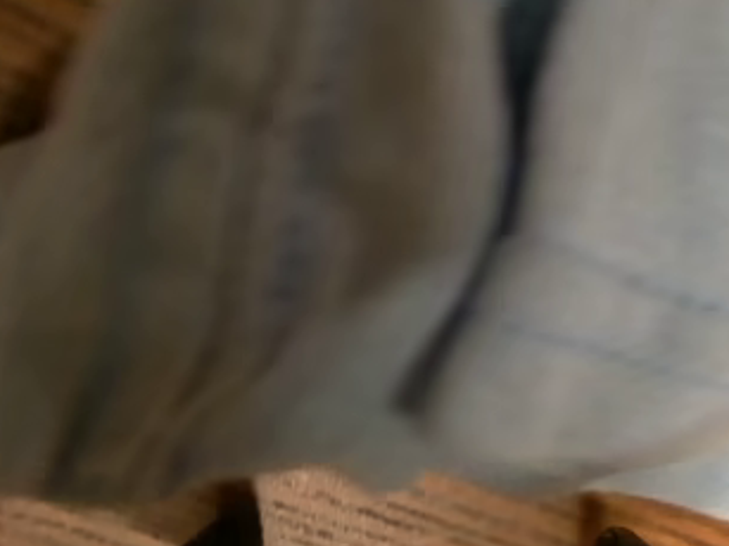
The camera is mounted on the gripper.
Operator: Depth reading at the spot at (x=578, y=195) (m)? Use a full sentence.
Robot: From the lens, the spot at (x=578, y=195) is about 0.074 m away.
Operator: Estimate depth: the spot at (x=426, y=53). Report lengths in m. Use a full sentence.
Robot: As far as I can tell, the spot at (x=426, y=53) is 0.068 m from the camera.
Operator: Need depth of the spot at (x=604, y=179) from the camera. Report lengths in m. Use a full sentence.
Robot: From where the picture was taken, the spot at (x=604, y=179) is about 0.073 m away.
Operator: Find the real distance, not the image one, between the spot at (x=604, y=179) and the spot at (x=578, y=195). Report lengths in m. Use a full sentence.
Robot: A string stretched from the spot at (x=604, y=179) to the spot at (x=578, y=195) would measure 0.003 m.
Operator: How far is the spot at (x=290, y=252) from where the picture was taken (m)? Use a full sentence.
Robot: As far as I can tell, the spot at (x=290, y=252) is 0.076 m from the camera.
